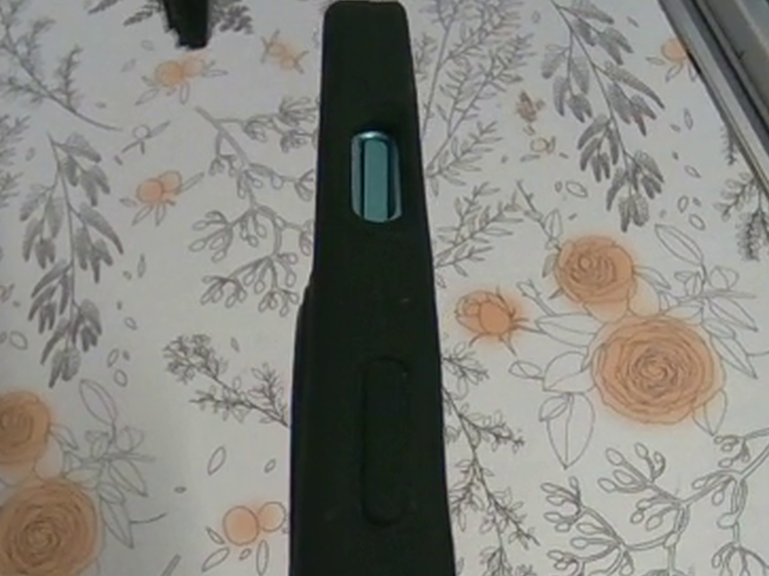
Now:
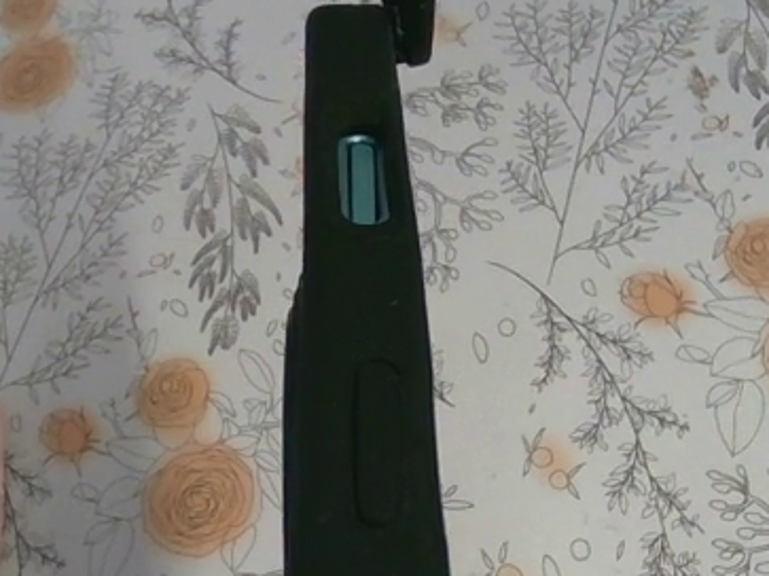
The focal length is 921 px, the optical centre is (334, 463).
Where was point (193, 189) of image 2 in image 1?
[33, 219]
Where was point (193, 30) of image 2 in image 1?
[32, 58]
